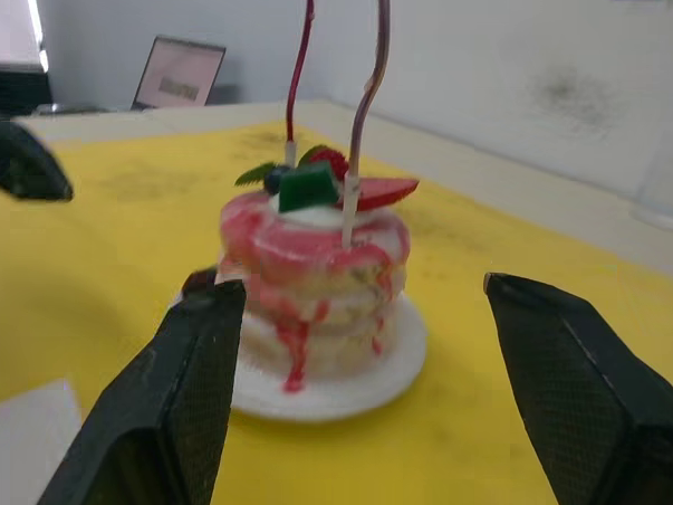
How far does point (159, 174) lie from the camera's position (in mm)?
383

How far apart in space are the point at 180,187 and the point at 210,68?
2.693ft

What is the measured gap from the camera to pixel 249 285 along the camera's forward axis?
0.164 metres

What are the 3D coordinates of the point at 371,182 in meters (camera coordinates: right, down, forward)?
(0.013, -0.027, 0.171)

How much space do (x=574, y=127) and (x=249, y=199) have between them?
56.6 cm

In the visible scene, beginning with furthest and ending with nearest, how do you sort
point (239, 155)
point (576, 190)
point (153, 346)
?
point (576, 190)
point (239, 155)
point (153, 346)

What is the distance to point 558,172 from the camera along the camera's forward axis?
24.23 inches

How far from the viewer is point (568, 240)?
37.3cm

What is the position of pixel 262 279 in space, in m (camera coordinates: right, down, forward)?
(-0.027, 0.010, 0.159)

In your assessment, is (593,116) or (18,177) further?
(593,116)

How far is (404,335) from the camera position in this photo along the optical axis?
186mm

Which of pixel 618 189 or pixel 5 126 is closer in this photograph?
pixel 5 126

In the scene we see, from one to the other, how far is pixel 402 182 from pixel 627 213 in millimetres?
460

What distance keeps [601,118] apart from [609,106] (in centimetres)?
1.7

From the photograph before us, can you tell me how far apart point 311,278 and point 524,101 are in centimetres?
59.8

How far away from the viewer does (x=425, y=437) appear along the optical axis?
0.567 ft

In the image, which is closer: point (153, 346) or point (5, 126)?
point (153, 346)

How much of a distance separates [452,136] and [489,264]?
464mm

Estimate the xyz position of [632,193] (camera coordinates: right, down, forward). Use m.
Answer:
(0.378, -0.075, 0.556)

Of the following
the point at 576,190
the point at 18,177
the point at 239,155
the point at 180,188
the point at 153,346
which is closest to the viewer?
the point at 153,346

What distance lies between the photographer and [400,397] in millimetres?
189

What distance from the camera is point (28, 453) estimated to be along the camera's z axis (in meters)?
0.137

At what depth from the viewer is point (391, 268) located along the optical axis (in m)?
0.162
